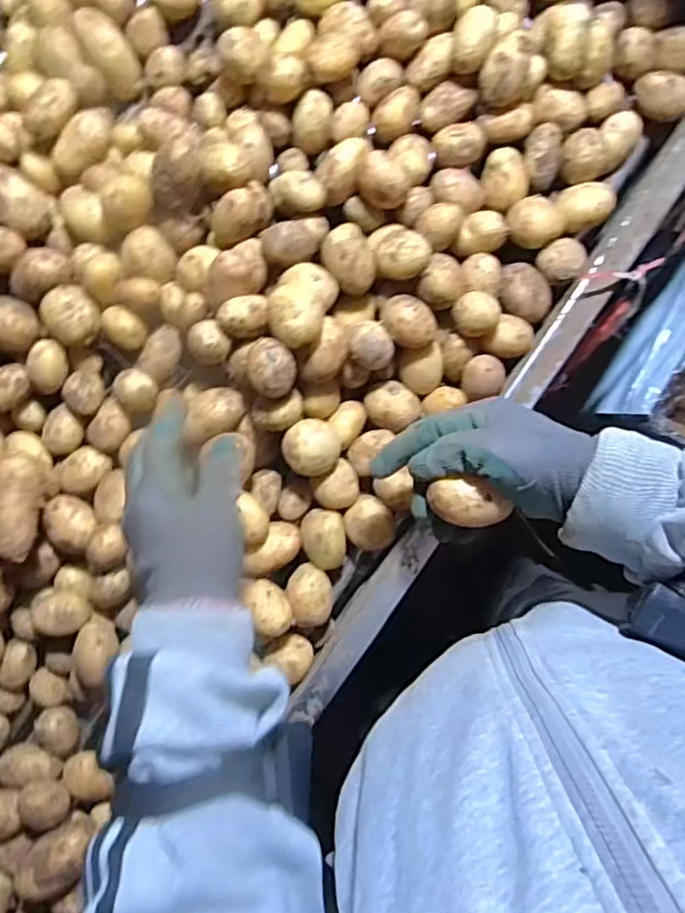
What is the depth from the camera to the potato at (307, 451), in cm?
53.8
